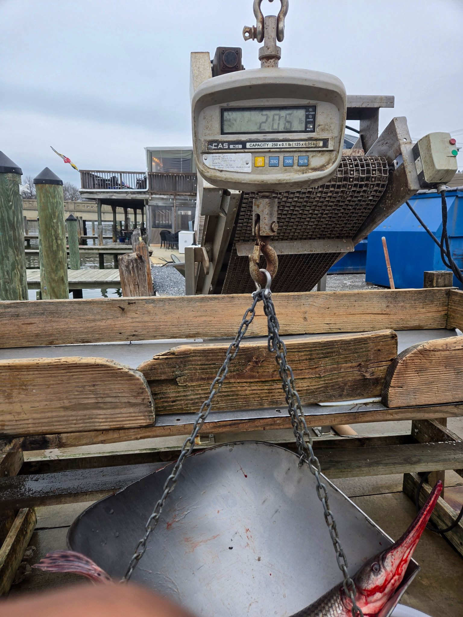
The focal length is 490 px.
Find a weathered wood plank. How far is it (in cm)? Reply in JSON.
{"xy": [263, 378], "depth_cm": 119.0}
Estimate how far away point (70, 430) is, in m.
1.121
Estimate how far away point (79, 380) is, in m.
1.096
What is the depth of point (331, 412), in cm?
123.0
